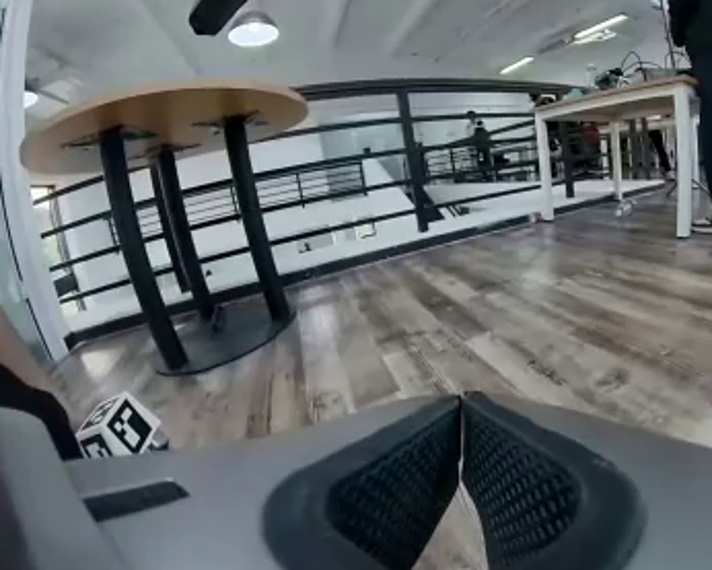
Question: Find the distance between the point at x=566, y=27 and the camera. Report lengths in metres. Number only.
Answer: 3.83

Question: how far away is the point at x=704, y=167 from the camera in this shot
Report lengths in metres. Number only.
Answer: 0.78

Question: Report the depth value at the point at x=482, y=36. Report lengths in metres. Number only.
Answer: 4.90

